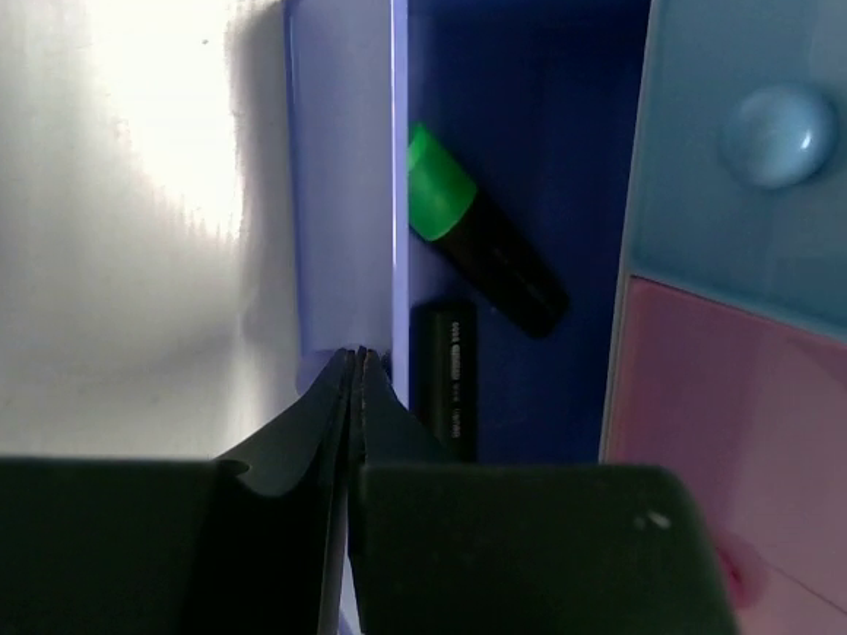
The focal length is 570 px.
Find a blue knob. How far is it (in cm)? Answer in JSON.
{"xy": [780, 133], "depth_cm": 10.6}
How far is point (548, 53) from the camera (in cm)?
21.0
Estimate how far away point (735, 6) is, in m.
0.116
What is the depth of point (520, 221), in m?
0.225
